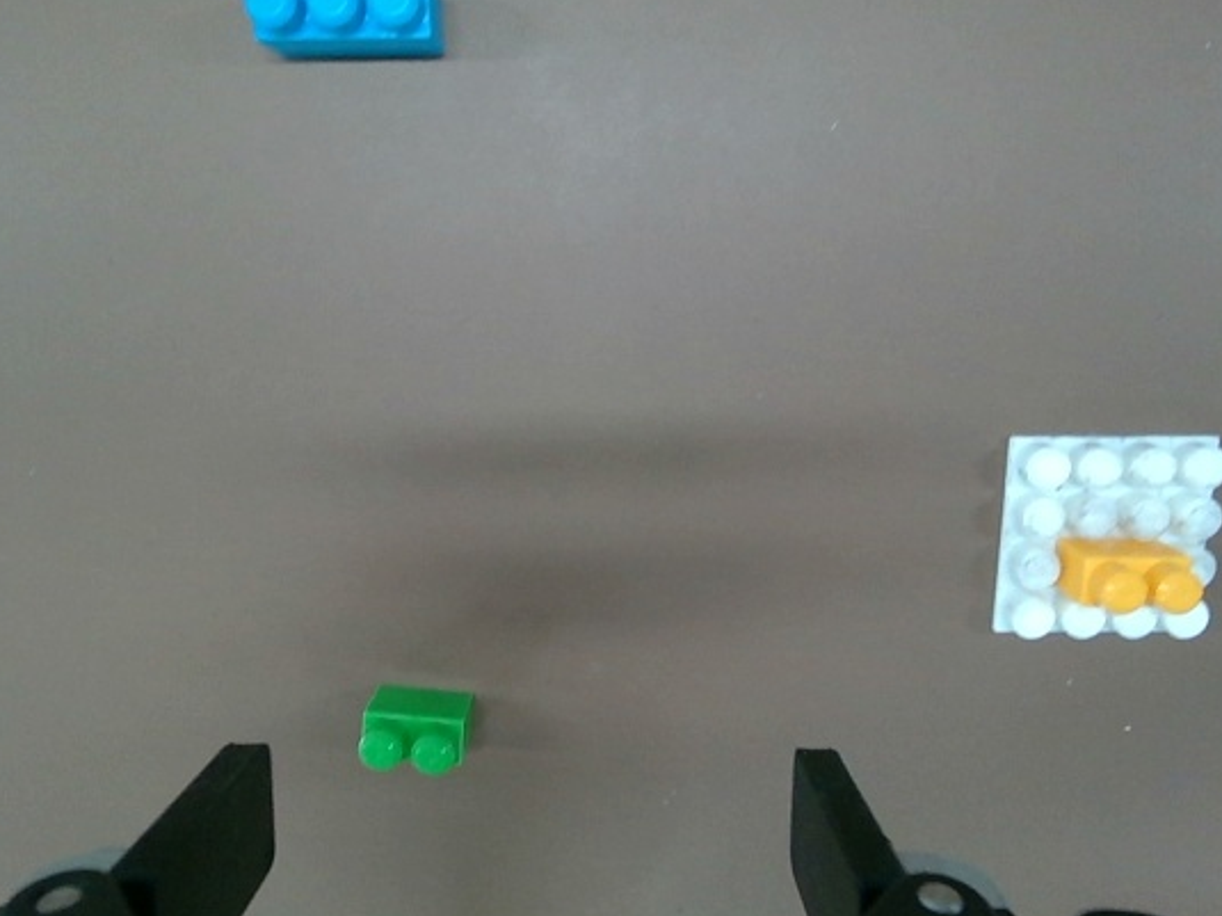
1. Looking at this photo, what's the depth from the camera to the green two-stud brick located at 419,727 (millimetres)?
Roughly 542 mm.
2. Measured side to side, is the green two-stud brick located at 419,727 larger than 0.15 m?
No.
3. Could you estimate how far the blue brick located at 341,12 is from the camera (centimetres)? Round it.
Roughly 46 cm.
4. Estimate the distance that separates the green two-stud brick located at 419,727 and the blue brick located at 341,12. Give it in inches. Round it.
Roughly 16 in.
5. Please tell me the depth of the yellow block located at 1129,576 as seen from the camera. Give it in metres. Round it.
Roughly 0.50 m.
